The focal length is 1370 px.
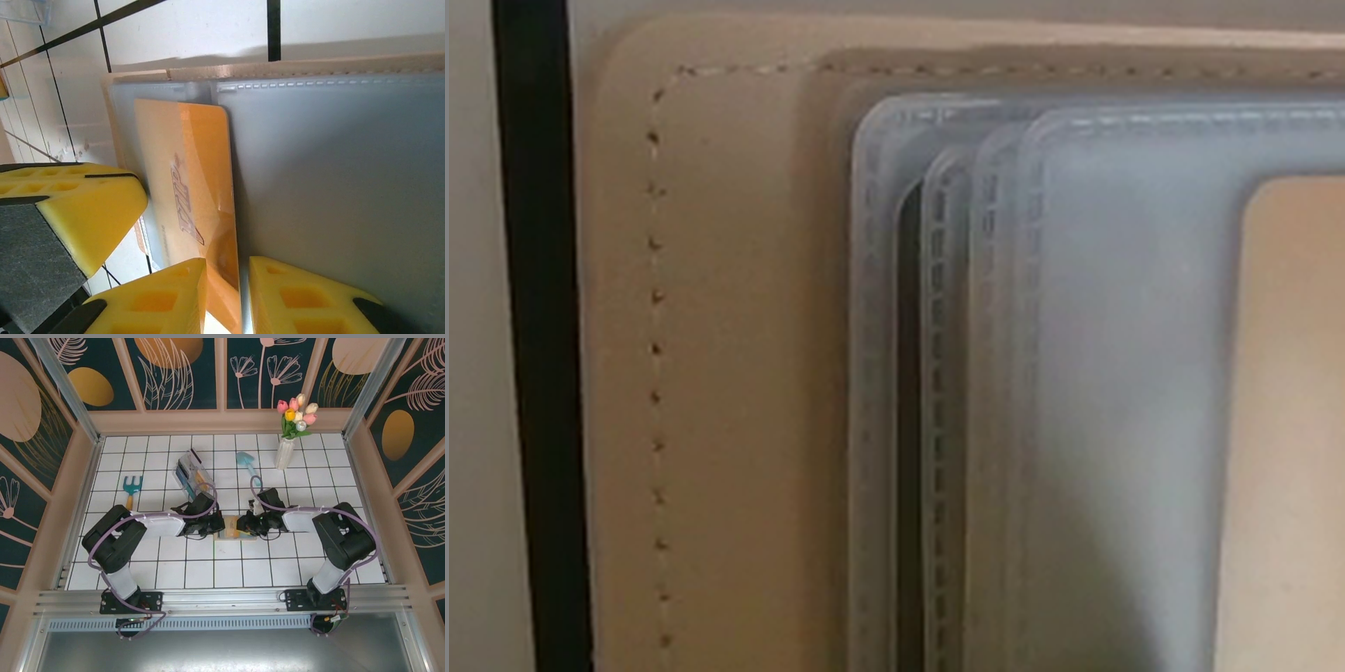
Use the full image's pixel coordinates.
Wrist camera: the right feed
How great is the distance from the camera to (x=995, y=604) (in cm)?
8.8

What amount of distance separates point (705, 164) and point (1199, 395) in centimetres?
3.5

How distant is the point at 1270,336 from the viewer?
0.092m

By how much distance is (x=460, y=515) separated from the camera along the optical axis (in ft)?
0.272

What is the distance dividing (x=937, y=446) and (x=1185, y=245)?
2.1cm

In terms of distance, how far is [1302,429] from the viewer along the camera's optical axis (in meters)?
0.095

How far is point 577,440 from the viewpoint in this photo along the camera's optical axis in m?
0.085

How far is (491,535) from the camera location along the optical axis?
0.084 meters

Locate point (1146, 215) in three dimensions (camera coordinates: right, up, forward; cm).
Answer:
(1.6, 0.8, 8.6)

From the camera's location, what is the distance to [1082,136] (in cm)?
8.3

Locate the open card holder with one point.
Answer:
(739, 470)

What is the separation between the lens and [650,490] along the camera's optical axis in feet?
0.281

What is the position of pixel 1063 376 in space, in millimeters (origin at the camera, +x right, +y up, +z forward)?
(11, -3, 86)
